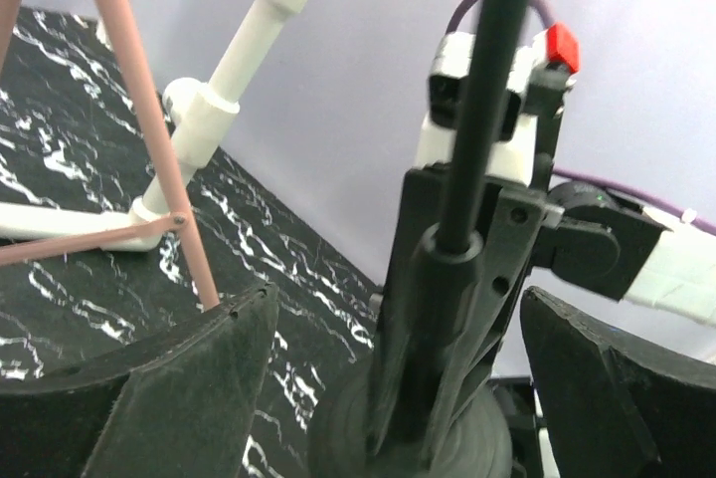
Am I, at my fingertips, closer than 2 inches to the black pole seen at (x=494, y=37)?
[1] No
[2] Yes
1
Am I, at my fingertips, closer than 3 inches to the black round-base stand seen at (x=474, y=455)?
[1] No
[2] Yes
1
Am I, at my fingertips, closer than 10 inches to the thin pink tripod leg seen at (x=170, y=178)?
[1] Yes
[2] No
1
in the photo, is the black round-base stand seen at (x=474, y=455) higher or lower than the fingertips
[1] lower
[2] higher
1
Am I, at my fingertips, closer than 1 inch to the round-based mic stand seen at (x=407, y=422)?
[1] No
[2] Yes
1
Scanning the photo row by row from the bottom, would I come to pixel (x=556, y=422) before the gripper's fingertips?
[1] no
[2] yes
2
